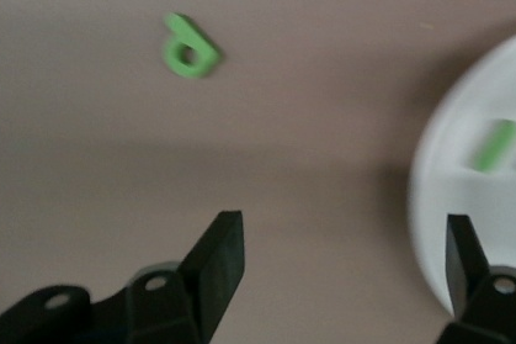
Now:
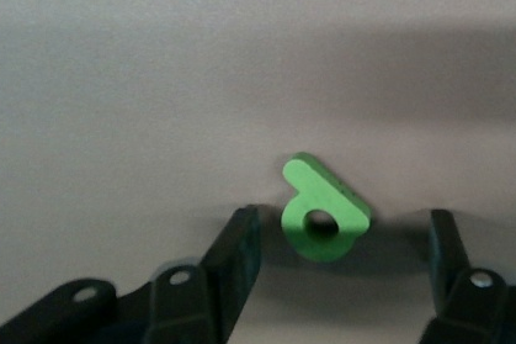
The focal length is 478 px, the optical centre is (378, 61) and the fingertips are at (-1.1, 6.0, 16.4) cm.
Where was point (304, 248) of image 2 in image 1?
[174, 65]
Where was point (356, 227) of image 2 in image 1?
[208, 56]
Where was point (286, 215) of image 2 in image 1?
[166, 46]
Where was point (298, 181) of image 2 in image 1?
[175, 27]
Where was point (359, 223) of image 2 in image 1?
[209, 54]
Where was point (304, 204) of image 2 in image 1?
[178, 41]
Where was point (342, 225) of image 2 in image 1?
[200, 54]
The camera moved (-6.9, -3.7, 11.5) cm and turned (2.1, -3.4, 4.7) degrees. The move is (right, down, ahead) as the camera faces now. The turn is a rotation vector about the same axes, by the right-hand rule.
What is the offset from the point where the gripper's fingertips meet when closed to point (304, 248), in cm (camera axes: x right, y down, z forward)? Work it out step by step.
In image 1: (174, 65)
Lens distortion: small
Without the rotation = (174, 65) rotated by (-2.1, 3.4, -4.7) degrees = (208, 97)
Parallax in y = 97 - 248 = -151 px
Pixels from centre = 97 - 61 = 36 px
Depth = (focal length * move down - pixels from centre * move ahead) / parallax = (478 * (-3.7) - 36 * 11.5) / (-151) = (-1768.6 - 414) / (-151) = -2182.6 / (-151) = 14.5 cm
Right of the camera = (x - centre x) * depth / focal length = (304 - 378) * 14.5 / 478 = -2.2 cm
Down from the camera = (y - centre y) * depth / focal length = (248 - 61) * 14.5 / 478 = 5.7 cm
From the fingertips = (right, down, depth) - fingertips = (-2.2, 5.7, 14.5) - (-1.1, 6.0, 16.4) = (-1.1, -0.3, -1.9) cm
Would closing now pinch that exact spot? yes
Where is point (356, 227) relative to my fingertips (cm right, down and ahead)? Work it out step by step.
In image 1: (208, 56)
Lens distortion: small
Without the rotation = (208, 56) rotated by (-2.1, 3.4, -4.7) degrees = (240, 86)
Parallax in y = 86 - 227 = -141 px
Pixels from centre = 86 - 61 = 25 px
Depth = (focal length * move down - pixels from centre * move ahead) / parallax = (478 * (-3.7) - 25 * 11.5) / (-141) = (-1768.6 - 287.5) / (-141) = -2056.1 / (-141) = 14.6 cm
Right of the camera = (x - centre x) * depth / focal length = (356 - 378) * 14.6 / 478 = -0.7 cm
Down from the camera = (y - centre y) * depth / focal length = (227 - 61) * 14.6 / 478 = 5.1 cm
From the fingertips = (right, down, depth) - fingertips = (-0.7, 5.1, 14.6) - (-1.1, 6.0, 16.4) = (0.4, -0.9, -1.8) cm
Would closing now pinch that exact spot? maybe
